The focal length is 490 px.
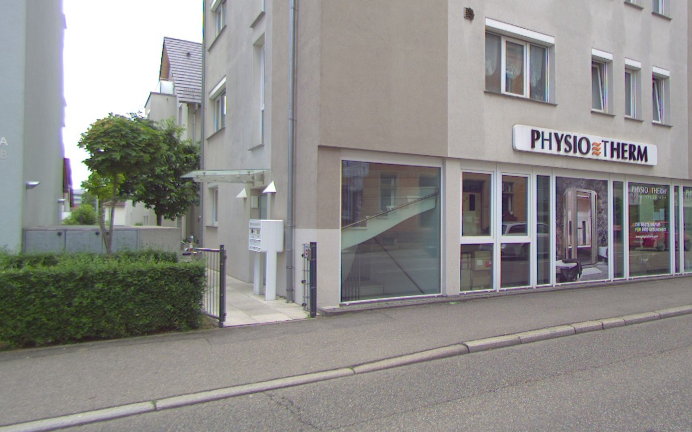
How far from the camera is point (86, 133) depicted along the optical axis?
7480 millimetres

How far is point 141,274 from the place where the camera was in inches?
254

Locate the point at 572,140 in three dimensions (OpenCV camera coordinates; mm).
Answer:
(5009, -1610, 10384)

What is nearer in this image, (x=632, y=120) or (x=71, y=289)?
(x=71, y=289)

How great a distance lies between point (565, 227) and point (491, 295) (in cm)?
339

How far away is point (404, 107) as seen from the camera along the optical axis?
8583mm

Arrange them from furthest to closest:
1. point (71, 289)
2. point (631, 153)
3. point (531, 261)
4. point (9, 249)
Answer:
point (631, 153), point (531, 261), point (9, 249), point (71, 289)

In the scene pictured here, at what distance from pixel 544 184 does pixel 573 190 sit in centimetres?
94

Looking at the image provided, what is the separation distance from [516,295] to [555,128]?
12.6ft

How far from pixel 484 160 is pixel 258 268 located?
4955 millimetres

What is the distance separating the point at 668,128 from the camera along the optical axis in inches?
485

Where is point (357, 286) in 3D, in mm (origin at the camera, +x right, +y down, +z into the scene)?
(267, 1500, 10782)

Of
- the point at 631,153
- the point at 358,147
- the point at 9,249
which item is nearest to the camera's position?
the point at 358,147

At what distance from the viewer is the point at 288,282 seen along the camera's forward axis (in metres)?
8.77

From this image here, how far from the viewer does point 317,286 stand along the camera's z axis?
7.93 meters

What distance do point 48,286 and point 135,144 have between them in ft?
8.24

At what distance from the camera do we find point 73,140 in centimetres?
758

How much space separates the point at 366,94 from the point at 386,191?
2.12 m

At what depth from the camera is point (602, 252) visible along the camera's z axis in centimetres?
1135

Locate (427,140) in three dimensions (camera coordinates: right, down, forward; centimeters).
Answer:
(150, -133, 878)

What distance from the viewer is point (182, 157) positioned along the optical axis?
22.7 metres

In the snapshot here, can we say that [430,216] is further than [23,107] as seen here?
No

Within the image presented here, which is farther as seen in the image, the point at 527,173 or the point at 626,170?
the point at 626,170
